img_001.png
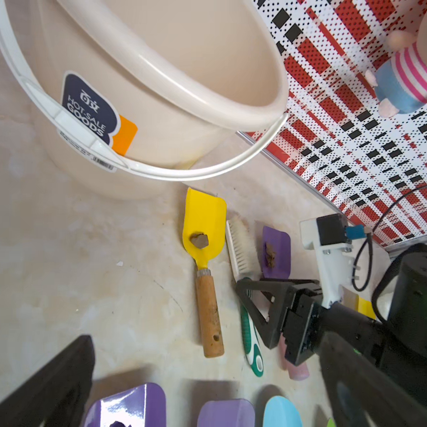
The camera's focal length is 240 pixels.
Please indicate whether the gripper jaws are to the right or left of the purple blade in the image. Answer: Right.
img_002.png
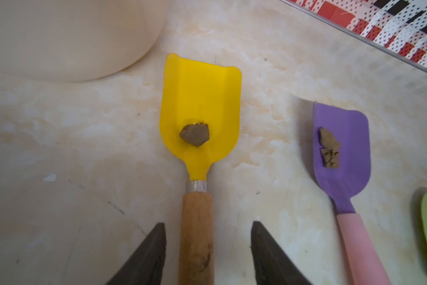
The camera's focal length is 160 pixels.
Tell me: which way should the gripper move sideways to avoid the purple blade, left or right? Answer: Left.
